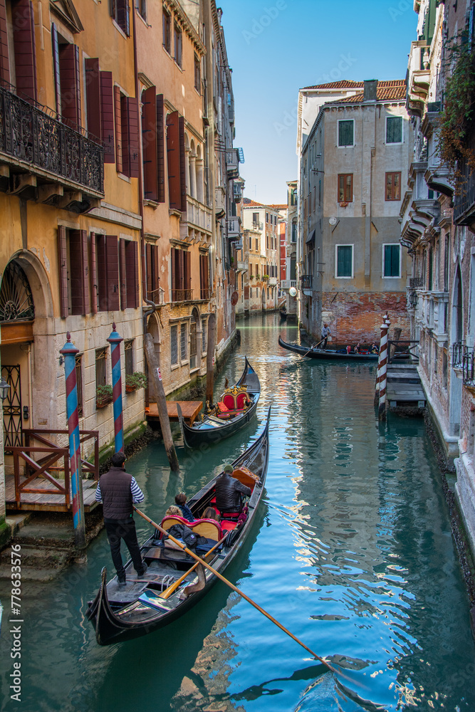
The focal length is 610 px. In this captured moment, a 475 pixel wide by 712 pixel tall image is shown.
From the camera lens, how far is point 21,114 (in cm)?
558

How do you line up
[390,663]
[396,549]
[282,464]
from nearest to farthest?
1. [390,663]
2. [396,549]
3. [282,464]

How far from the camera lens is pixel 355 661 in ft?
16.4

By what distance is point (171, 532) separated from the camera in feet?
20.3

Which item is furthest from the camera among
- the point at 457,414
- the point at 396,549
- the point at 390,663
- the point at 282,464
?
the point at 282,464

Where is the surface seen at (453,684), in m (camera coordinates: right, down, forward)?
(1.64, 2.50, 4.64)

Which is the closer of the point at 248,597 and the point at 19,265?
the point at 248,597

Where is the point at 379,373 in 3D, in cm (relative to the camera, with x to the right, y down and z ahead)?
(321, 39, 1373)

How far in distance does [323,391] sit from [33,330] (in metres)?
11.6

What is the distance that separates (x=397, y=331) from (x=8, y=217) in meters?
16.4

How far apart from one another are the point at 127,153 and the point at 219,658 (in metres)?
7.75

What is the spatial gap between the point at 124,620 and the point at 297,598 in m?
2.00

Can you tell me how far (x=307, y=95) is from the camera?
107ft

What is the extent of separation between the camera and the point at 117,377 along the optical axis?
318 inches

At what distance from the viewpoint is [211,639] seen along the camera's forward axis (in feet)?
17.5

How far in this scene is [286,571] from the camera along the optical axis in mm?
6578

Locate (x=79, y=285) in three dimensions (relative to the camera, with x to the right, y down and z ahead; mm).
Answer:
(-2087, -926, 8055)

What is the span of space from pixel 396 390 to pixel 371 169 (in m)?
12.9

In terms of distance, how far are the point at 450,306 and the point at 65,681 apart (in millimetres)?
7362

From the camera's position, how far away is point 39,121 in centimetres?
599

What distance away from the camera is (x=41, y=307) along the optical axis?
707 centimetres

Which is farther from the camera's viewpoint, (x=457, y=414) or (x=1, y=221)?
(x=457, y=414)

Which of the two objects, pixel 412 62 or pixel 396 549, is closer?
pixel 396 549
